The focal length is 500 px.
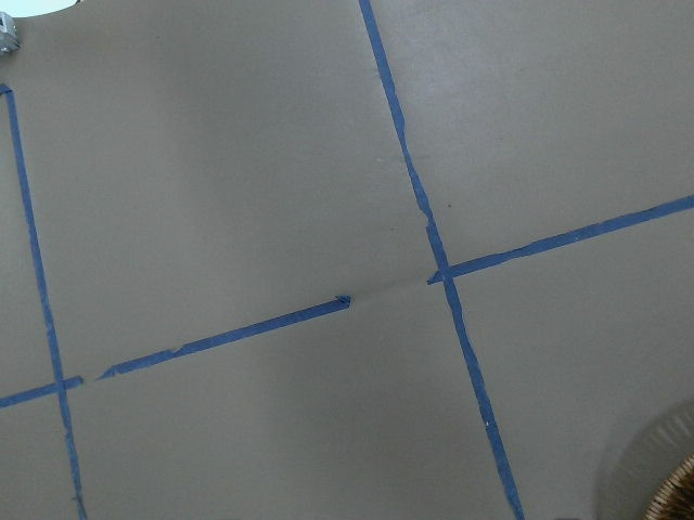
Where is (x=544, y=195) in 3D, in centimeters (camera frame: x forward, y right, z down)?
(43.1, 16.9, -5.4)

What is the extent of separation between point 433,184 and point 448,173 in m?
0.016

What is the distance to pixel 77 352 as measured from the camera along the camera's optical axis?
1.645 ft

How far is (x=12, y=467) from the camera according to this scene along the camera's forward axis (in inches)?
19.72

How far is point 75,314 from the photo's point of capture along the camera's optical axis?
1.662 feet

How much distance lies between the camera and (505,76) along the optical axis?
44.9 centimetres

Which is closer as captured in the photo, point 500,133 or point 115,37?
point 500,133

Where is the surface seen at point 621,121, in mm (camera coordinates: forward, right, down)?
(425, 232, -116)

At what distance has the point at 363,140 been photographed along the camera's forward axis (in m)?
0.468

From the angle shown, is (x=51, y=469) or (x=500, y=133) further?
(x=51, y=469)

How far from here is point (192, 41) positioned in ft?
1.695

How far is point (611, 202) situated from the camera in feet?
1.377

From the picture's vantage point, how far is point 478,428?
1.376ft

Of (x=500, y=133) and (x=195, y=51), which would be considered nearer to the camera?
(x=500, y=133)

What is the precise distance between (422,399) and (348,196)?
0.192 m

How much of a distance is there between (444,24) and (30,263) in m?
0.481

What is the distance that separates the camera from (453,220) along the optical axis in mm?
444

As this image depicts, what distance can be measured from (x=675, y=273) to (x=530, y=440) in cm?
17.9

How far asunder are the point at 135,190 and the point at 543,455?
452mm

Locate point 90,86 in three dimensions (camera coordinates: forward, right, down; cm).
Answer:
(53.4, -27.5, -18.4)

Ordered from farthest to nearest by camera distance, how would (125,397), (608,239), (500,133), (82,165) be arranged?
1. (82,165)
2. (125,397)
3. (500,133)
4. (608,239)

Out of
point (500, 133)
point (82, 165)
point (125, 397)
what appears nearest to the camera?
point (500, 133)

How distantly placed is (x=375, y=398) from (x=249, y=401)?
117 millimetres
